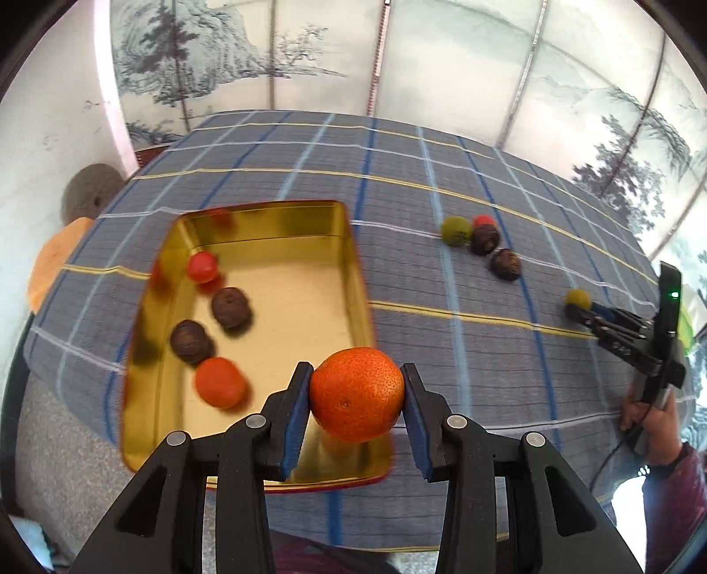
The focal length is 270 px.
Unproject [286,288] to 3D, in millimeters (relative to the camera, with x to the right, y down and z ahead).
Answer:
(-64, -11, 246)

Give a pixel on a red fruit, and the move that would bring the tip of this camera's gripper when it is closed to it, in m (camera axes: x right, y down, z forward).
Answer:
(202, 266), offset (-0.140, -0.065, 0.090)

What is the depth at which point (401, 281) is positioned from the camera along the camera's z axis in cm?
26.4

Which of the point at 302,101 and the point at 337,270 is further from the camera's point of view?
the point at 302,101

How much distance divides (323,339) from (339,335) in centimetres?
1.4

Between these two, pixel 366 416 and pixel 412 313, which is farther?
pixel 412 313

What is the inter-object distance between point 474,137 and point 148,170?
1004 mm

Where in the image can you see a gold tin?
[349, 265]

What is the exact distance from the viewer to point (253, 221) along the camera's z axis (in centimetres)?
25.2

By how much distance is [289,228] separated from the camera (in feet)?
0.878

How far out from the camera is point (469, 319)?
0.246 metres

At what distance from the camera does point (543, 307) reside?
0.266m

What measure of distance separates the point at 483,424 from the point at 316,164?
401 millimetres

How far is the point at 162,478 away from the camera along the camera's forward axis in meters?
0.047

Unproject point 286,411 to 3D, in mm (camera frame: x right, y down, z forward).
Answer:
(-22, 36, 80)

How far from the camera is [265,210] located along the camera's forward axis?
243 millimetres

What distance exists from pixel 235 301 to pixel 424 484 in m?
0.206

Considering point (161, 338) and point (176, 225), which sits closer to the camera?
point (161, 338)

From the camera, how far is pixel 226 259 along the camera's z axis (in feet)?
0.839
